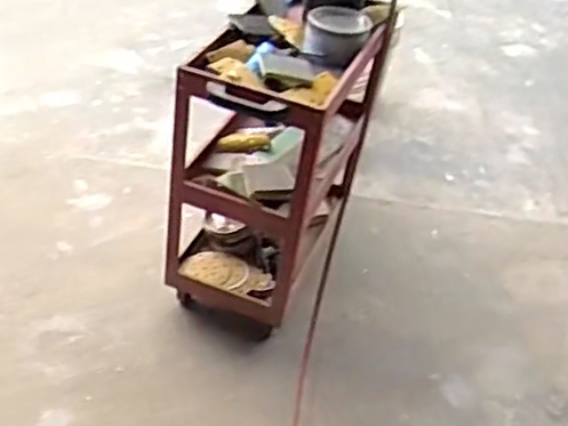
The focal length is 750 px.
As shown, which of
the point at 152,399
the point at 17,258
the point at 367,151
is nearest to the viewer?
the point at 152,399

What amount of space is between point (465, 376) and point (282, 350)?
0.442 m

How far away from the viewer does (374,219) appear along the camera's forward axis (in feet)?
7.346

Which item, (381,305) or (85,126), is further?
(85,126)

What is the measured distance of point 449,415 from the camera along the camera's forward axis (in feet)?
5.946

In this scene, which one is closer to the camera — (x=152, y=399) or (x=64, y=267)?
(x=152, y=399)

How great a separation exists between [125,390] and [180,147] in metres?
0.597

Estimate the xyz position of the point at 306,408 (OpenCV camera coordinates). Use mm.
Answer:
(51, 450, 1720)

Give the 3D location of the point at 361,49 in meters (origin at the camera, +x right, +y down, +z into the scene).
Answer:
(0.165, -0.355, 1.721)

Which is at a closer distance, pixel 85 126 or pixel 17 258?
pixel 17 258

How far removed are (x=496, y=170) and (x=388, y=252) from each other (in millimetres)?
686

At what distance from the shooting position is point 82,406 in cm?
170.1

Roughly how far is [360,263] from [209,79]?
86.6 centimetres

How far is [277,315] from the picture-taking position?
1849mm

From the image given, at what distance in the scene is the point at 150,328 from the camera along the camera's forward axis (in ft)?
6.322

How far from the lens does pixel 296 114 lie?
5.062 ft

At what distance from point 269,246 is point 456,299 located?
21.89 inches

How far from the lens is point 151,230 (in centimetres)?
218.0

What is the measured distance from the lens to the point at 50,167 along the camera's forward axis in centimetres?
234.8

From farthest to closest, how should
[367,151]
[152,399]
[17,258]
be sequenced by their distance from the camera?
1. [367,151]
2. [17,258]
3. [152,399]

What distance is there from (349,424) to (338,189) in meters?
0.648

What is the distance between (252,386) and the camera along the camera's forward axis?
180.9 centimetres

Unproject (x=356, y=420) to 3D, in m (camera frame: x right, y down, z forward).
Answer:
(0.166, 0.487, 1.762)
